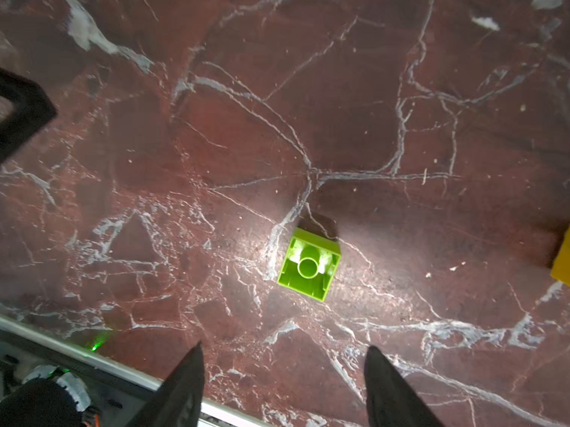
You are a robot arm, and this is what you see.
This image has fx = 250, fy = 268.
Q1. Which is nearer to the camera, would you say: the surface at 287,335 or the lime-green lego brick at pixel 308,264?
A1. The lime-green lego brick at pixel 308,264

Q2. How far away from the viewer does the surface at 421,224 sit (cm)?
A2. 16.3 cm

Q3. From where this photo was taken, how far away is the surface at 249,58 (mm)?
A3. 160 mm

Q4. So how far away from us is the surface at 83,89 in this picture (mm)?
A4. 183 mm

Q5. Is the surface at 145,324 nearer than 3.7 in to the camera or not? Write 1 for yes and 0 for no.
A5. 0

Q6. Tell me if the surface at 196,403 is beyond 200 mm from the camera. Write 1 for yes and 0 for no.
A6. 0

